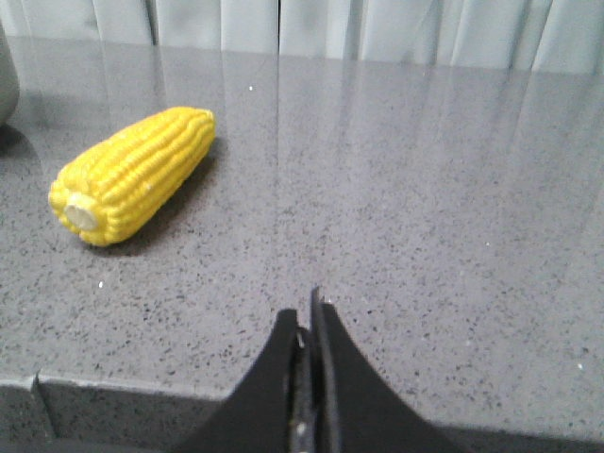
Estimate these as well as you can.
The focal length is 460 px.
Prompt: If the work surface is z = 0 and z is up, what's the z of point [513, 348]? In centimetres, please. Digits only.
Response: 0.0

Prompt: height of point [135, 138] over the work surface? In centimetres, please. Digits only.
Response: 4.6

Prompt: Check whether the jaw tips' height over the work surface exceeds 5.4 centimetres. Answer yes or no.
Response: Yes.

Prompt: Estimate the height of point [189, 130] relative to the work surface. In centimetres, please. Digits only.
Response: 3.8

